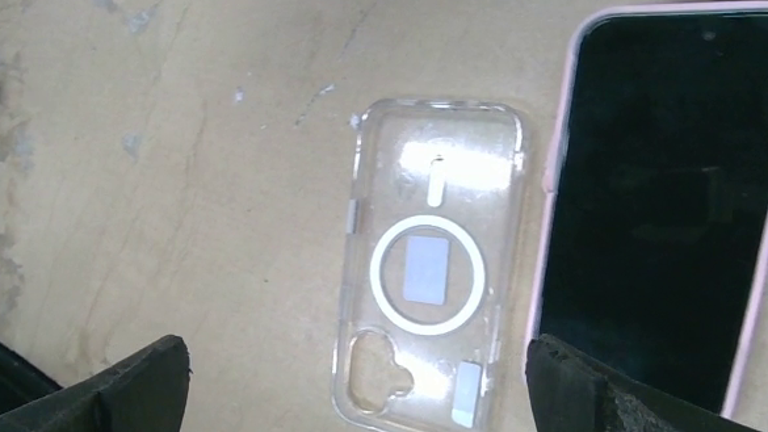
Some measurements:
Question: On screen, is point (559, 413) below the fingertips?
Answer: Yes.

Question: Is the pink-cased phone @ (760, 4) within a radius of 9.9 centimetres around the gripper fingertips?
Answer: No.

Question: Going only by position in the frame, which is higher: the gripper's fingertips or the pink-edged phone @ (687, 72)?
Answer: The pink-edged phone @ (687, 72).

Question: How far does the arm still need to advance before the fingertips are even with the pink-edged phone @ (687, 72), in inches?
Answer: 3.9 inches.

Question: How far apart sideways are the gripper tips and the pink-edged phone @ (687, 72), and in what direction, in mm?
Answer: 113 millimetres right.

